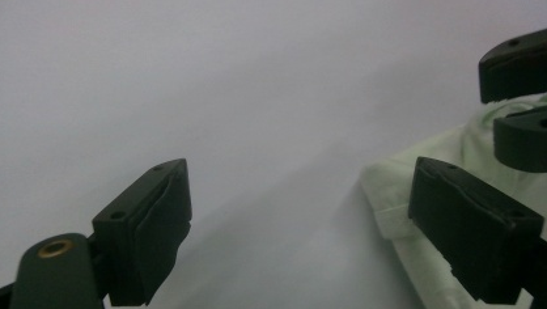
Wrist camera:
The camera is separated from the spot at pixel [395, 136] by 165 mm.
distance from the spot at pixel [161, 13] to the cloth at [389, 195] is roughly 187 mm
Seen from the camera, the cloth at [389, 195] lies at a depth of 116 mm.
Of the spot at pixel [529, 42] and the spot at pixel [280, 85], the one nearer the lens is the spot at pixel [529, 42].
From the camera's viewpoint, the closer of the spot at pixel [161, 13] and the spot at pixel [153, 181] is the spot at pixel [153, 181].
